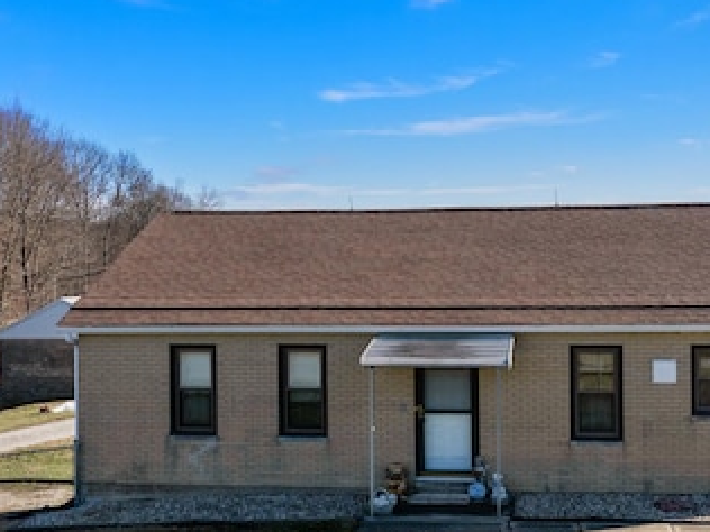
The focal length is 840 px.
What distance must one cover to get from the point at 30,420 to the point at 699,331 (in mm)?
20639

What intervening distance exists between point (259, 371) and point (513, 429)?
4.18 metres

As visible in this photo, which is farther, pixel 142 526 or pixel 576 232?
pixel 576 232

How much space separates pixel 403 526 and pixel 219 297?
16.3 ft

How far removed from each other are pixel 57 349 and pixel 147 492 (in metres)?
17.4

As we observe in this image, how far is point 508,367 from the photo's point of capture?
12.4 meters

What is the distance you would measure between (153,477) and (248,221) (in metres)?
5.71

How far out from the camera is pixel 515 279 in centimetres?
1419

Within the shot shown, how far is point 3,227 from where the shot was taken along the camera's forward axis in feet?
148

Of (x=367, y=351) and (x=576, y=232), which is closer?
(x=367, y=351)

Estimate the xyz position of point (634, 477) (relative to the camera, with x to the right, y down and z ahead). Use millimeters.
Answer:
(4370, 3297, 12839)

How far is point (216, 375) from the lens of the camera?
549 inches

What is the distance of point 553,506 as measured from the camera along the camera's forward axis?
40.6 ft

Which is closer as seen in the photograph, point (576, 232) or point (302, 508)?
point (302, 508)

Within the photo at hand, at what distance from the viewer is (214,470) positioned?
1396 centimetres

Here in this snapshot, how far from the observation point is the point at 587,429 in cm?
1312

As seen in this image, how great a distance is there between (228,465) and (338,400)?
2102 mm

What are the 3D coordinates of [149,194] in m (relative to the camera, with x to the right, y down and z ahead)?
(-16.23, -5.73, 68.73)

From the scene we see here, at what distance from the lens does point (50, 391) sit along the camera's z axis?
3038cm

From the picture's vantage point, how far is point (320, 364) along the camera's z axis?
45.2 feet

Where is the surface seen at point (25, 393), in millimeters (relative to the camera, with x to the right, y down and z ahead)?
(-11434, 4487, 30618)
